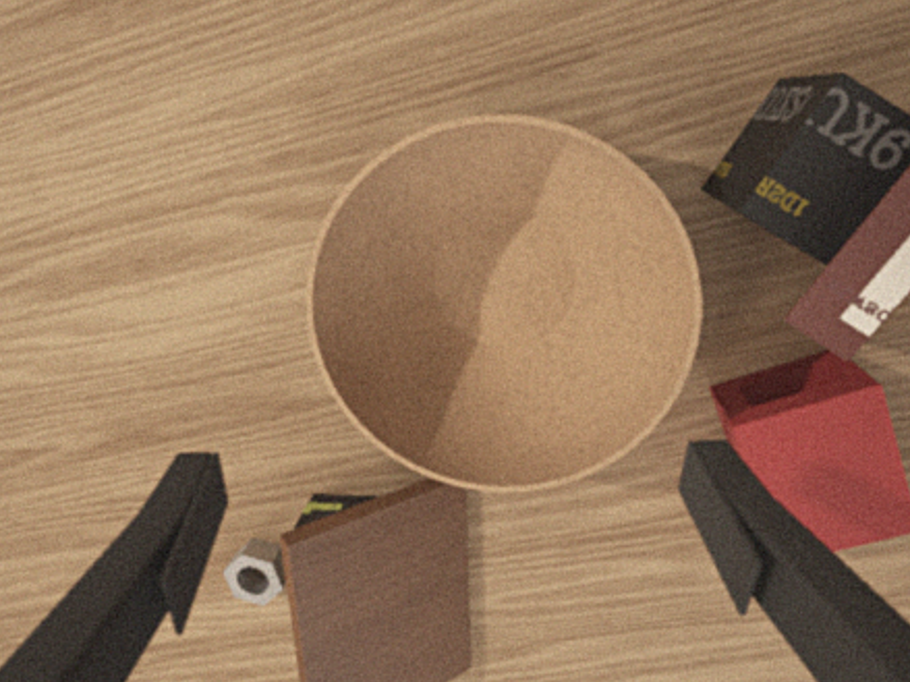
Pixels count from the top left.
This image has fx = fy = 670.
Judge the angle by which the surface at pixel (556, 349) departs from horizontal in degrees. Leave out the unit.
35
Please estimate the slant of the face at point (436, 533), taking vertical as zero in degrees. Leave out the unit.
49
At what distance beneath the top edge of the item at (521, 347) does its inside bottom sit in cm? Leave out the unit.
6.5
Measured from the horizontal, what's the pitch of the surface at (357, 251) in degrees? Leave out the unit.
59
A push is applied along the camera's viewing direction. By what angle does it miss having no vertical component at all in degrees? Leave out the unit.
69
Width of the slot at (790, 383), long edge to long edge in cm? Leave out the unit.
2.3
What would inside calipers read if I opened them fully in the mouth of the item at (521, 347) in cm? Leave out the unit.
15.4
